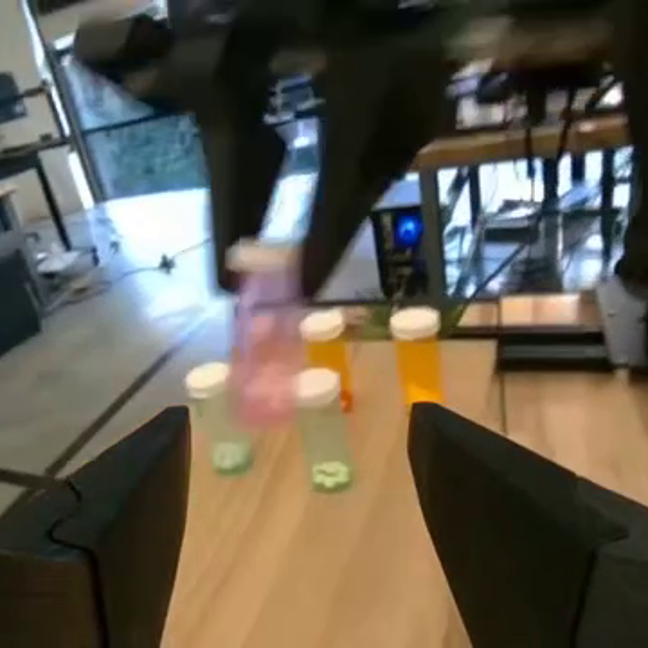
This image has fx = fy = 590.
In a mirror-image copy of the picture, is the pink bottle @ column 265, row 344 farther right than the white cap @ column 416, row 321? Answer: yes
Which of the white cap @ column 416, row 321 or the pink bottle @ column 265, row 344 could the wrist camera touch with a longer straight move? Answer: the white cap
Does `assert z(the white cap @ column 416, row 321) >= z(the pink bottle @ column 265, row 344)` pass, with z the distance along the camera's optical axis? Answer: yes
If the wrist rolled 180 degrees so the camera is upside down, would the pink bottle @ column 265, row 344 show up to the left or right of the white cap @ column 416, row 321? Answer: right
